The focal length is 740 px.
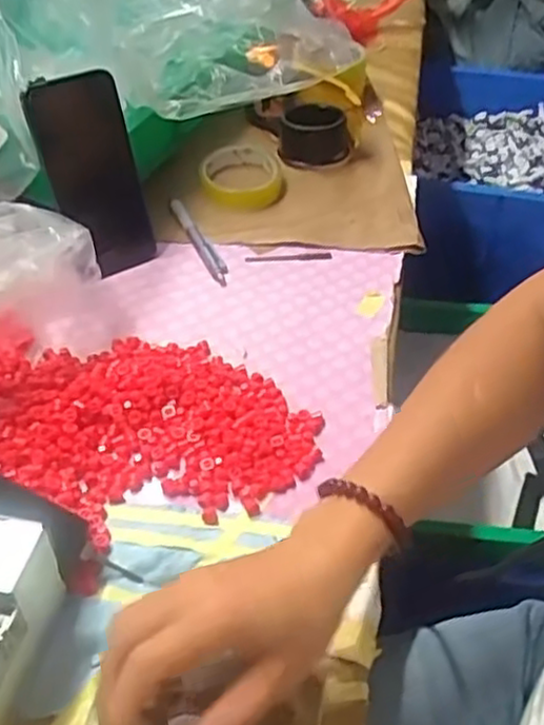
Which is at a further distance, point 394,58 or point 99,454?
point 394,58

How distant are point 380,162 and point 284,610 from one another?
1.972ft

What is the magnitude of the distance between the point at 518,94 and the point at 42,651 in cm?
146.8

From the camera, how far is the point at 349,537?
36.4 centimetres

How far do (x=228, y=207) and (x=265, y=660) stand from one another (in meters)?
0.510

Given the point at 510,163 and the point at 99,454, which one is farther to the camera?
the point at 510,163

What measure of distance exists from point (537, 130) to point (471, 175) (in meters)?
0.296

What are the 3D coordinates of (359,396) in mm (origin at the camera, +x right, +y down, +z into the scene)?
(67, 26, 566)

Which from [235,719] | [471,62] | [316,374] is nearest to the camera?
[235,719]

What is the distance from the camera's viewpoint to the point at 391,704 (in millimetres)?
469

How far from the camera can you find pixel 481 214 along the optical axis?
1.160 meters

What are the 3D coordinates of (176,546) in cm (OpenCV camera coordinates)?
(-6.0, 11.5, 47.3)

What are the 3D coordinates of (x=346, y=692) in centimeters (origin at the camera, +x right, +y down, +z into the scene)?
(4.2, 18.2, 41.3)

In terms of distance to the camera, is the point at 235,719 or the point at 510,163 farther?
the point at 510,163

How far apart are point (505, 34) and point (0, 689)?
1600 millimetres

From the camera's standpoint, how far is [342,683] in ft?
1.364

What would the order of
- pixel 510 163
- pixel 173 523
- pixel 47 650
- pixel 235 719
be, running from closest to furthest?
1. pixel 235 719
2. pixel 47 650
3. pixel 173 523
4. pixel 510 163

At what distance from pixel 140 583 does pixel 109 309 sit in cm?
26.5

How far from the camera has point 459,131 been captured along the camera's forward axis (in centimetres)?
146.0

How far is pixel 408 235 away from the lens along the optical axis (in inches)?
28.12

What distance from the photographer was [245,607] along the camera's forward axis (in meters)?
0.332

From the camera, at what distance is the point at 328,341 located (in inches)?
24.10

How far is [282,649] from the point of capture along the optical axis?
13.04 inches
